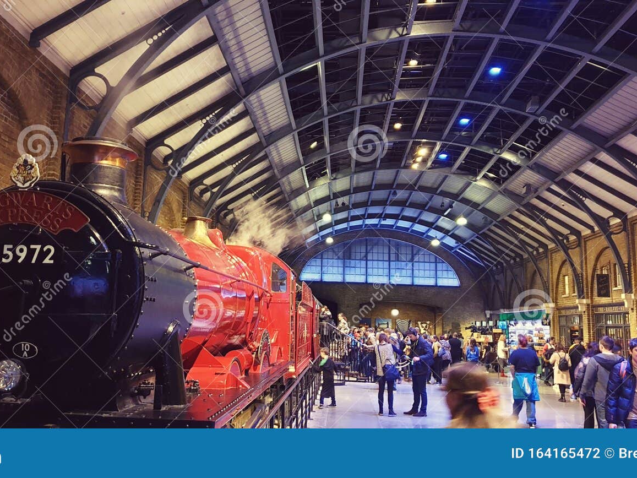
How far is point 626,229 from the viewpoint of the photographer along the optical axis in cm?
1907

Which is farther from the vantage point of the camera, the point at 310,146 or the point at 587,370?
the point at 310,146

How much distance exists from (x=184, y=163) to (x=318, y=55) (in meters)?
3.55

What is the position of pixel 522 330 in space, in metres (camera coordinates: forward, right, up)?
(26.99, 9.67, -4.33)

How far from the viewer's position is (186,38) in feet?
29.2

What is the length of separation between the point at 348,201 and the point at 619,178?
12.1 meters

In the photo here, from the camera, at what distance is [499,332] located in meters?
27.1

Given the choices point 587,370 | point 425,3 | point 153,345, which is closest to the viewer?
point 153,345

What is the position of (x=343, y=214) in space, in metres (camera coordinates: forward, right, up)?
(28.78, 1.28, 1.27)

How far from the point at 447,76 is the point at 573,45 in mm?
3754

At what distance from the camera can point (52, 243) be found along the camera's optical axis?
3.07 metres

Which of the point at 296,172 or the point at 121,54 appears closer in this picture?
the point at 121,54

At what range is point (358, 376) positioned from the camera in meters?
17.5

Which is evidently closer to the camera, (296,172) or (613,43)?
(613,43)

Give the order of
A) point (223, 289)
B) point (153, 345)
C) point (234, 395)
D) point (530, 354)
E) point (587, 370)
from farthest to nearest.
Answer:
point (530, 354) > point (587, 370) > point (223, 289) > point (234, 395) > point (153, 345)

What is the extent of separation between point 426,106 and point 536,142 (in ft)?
13.1

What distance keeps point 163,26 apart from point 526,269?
25.7 meters

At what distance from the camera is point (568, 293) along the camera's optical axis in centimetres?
2501

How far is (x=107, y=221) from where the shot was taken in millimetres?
3137

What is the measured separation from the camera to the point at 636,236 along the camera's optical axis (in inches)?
741

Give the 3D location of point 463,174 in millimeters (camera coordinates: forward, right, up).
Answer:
(21874, 5586, 2488)

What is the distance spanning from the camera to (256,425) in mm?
5018

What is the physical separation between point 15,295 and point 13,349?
0.30m
